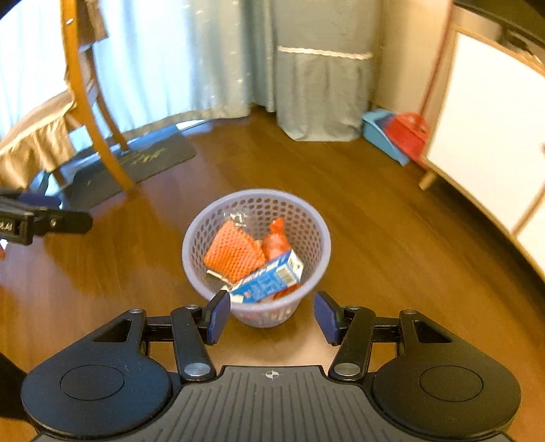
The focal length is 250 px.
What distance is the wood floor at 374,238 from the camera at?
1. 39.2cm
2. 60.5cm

2

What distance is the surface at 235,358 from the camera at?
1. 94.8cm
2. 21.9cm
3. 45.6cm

3

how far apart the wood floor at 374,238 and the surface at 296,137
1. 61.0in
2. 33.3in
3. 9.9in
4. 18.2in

4

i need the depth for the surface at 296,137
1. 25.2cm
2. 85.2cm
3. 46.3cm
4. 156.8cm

2

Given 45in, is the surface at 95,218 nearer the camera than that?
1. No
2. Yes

2

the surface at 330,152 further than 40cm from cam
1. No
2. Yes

2

